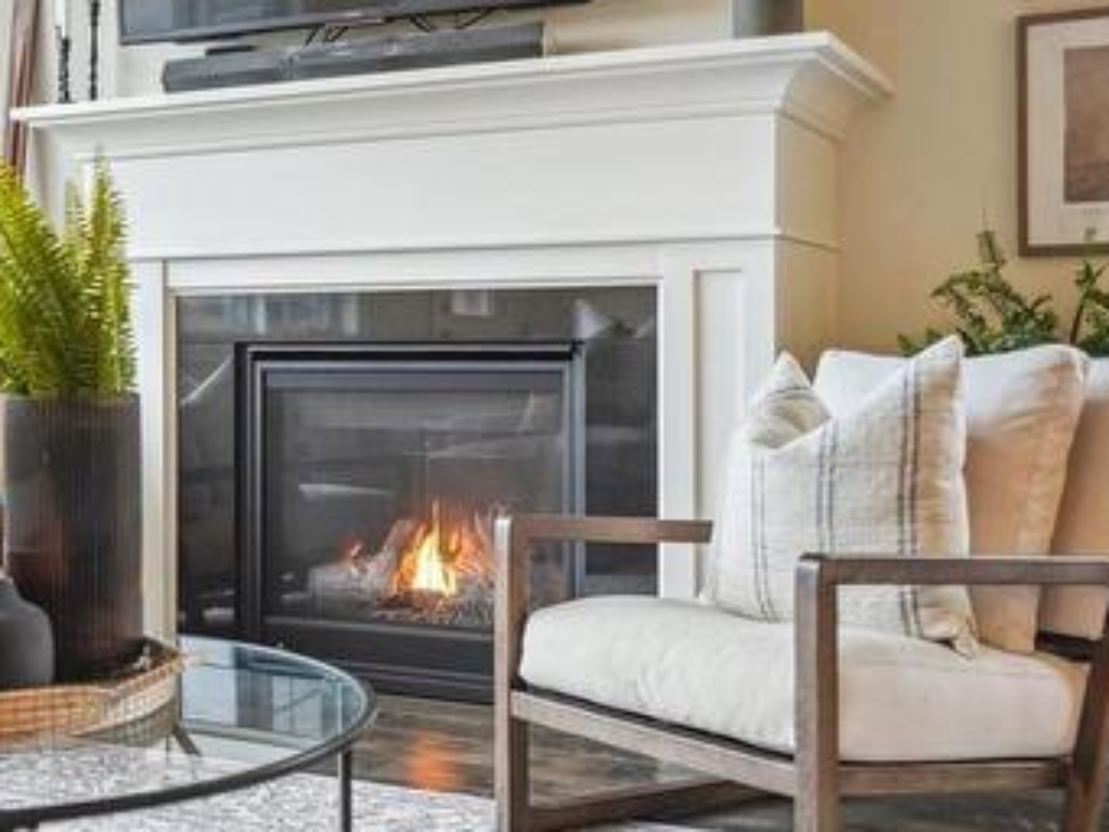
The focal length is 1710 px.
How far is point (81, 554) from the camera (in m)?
1.932
